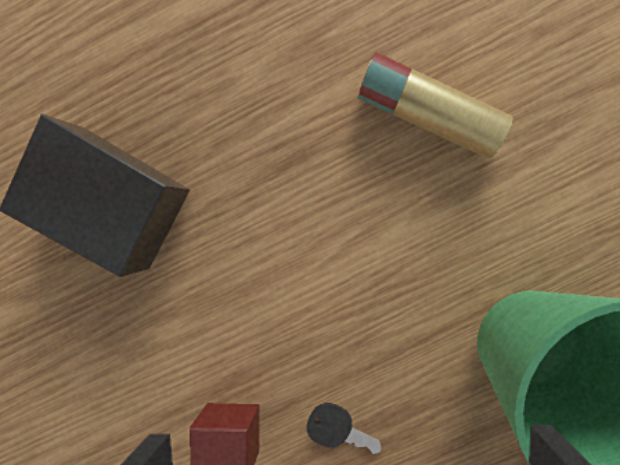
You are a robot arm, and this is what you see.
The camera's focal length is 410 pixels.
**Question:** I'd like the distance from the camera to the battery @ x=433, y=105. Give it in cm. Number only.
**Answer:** 19

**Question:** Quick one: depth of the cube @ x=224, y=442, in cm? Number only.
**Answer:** 20

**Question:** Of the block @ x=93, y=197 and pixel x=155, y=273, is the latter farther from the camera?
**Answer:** Yes.

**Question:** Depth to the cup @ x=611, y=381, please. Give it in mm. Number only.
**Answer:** 175

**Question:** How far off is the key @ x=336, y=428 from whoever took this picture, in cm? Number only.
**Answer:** 22

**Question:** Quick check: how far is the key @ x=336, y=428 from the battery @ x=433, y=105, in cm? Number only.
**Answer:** 17

